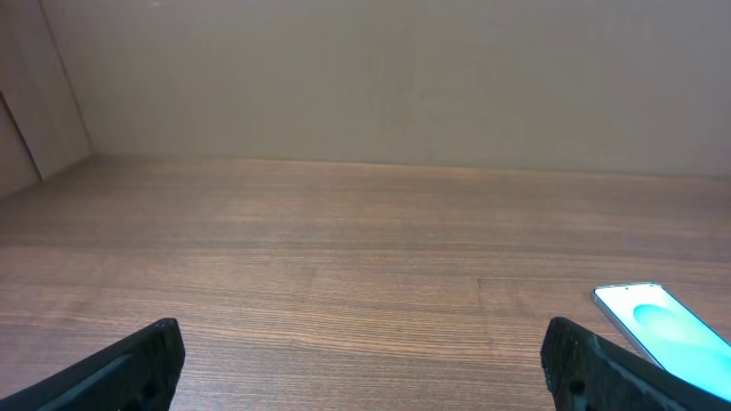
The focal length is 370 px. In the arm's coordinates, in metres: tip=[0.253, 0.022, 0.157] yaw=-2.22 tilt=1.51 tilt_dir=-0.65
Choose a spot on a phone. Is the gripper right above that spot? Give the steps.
Phone: pixel (668, 335)
Spot straight below the gripper: below the picture
Error right in the picture ~ 0.256 m
Error up in the picture ~ 0.147 m
Picture right, in the arm's axes = (cos(yaw), sin(yaw)) = (cos(-2.22), sin(-2.22)) = (-0.605, -0.797)
Picture up, in the arm's axes = (-sin(yaw), cos(yaw)) = (0.797, -0.605)
Move = error right * picture right + error up * picture up = 0.256 * (-0.605, -0.797) + 0.147 * (0.797, -0.605) = (-0.038, -0.293) m
New position = tip + move = (0.253, 0.022) + (-0.038, -0.293) = (0.215, -0.271) m
Length of the move = sqrt((-0.038)**2 + (-0.293)**2) = 0.295 m
Lined up (within 0.02 m)? 0.295 >= 0.02, so no
